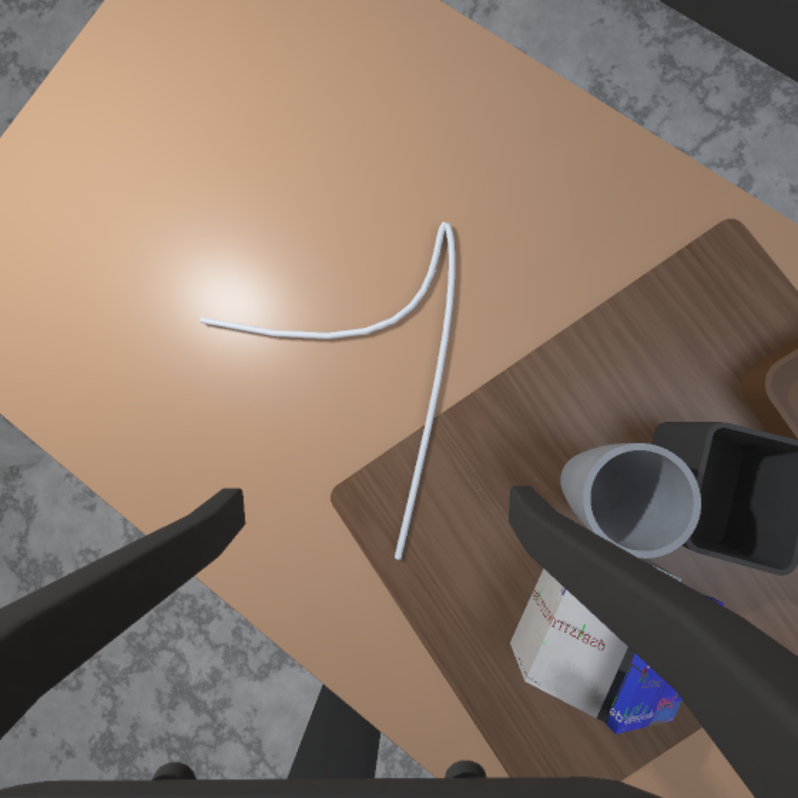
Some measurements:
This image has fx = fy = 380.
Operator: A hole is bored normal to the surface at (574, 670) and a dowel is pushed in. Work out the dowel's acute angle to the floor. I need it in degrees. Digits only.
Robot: 90
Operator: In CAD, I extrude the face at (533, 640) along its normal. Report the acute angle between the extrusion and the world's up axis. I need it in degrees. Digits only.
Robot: 90
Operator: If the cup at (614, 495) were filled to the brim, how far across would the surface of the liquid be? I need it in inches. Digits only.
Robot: 3
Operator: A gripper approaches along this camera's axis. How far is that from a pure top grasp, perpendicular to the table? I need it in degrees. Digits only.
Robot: 5
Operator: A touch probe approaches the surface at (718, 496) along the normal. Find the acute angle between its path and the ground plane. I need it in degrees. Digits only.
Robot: 90
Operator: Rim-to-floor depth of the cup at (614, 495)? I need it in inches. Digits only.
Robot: 3
